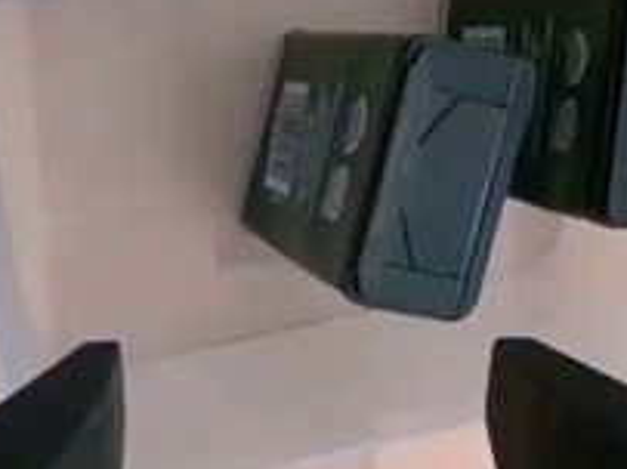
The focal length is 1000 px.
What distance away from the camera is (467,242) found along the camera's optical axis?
21.5cm

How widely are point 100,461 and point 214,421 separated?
212 mm

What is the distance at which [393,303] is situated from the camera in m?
0.213

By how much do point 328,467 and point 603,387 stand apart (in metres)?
0.227

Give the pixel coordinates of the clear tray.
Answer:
(57,220)

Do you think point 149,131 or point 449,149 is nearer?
point 449,149

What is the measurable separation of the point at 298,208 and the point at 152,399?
82 mm

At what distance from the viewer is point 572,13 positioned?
0.239 metres

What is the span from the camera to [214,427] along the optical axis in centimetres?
29.6

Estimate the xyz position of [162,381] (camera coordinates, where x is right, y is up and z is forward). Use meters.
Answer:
(-0.044, -0.042, 0.288)

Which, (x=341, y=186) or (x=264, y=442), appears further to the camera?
(x=264, y=442)

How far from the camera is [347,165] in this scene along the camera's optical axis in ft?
0.732

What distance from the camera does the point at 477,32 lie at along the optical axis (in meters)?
0.280

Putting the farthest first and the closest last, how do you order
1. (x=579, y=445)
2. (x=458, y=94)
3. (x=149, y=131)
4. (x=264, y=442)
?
(x=264, y=442) → (x=149, y=131) → (x=458, y=94) → (x=579, y=445)

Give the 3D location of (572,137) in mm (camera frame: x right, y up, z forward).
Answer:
(59, 23, 238)

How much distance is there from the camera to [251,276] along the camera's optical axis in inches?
11.46

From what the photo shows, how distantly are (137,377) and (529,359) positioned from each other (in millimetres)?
201

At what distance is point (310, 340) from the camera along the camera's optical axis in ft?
0.989
